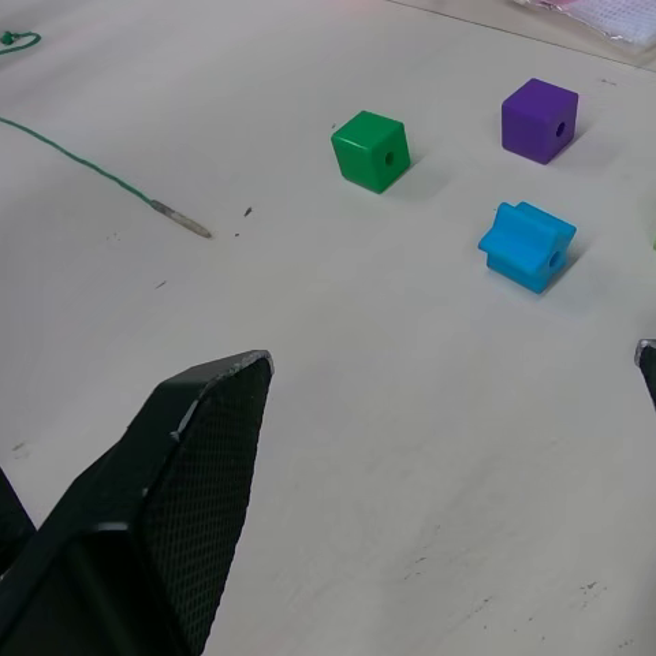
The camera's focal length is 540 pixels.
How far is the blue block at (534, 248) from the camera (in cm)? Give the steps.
Actual span ≈ 3.6 cm
Endpoints: (493, 225), (564, 264)
Apparent span = sqrt((564 - 493)^2 + (264 - 225)^2) = 81 px
Depth = focal length * actual span / apparent span = 540 * 3.6 / 81 = 24.0 cm
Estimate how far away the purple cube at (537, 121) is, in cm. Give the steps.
Actual span ≈ 3.8 cm
Endpoints: (525, 156), (550, 85)
Apparent span = sqrt((550 - 525)^2 + (156 - 85)^2) = 75 px
Depth = focal length * actual span / apparent span = 540 * 3.8 / 75 = 27.4 cm
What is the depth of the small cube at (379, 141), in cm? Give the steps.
Actual span ≈ 4.3 cm
Endpoints: (345, 176), (399, 122)
Apparent span = sqrt((399 - 345)^2 + (176 - 122)^2) = 76 px
Depth = focal length * actual span / apparent span = 540 * 4.3 / 76 = 30.6 cm
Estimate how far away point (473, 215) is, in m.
0.28
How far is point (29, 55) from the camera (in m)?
0.52
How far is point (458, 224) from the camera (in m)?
0.27
